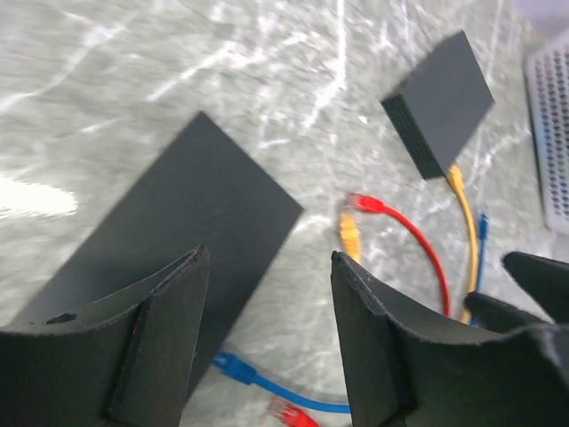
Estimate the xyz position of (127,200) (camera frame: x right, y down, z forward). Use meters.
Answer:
(-0.084, -0.008, 0.188)

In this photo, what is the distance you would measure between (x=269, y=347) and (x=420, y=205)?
21.9 centimetres

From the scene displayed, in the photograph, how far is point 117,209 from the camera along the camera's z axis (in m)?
0.185

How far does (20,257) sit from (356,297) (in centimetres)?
17.8

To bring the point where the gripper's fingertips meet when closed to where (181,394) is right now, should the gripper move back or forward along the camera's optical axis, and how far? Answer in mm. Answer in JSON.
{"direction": "back", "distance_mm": 36}

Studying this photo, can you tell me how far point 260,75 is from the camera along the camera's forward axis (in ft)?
0.893

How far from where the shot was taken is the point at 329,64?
313 mm

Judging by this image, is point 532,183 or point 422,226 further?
point 532,183

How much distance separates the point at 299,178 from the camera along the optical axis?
285 mm

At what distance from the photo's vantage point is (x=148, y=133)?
0.728ft

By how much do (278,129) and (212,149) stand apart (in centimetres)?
7.7

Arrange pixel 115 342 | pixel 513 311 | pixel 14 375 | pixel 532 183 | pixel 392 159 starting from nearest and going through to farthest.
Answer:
pixel 14 375, pixel 115 342, pixel 513 311, pixel 392 159, pixel 532 183

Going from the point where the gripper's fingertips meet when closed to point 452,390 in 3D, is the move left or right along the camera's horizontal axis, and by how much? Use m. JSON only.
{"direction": "right", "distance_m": 0.031}

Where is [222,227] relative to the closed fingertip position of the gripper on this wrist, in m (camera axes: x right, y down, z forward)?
(-0.032, -0.011, 0.068)

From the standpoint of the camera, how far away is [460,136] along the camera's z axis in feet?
1.237

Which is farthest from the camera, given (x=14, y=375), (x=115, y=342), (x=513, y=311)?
(x=513, y=311)

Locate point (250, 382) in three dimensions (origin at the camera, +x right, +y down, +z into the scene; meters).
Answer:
(-0.022, 0.110, 0.229)

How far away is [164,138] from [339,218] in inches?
6.20

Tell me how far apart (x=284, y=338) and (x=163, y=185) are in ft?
0.482

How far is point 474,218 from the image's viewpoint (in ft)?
1.400

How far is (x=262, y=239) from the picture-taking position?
0.232 m

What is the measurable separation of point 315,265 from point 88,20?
22.8 cm

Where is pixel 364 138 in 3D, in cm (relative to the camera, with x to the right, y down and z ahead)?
(7.8, -7.4, 33.1)

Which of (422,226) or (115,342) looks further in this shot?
(422,226)

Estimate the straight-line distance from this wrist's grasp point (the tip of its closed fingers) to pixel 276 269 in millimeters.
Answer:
119

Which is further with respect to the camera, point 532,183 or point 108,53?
point 532,183

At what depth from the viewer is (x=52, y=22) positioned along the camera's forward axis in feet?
0.647
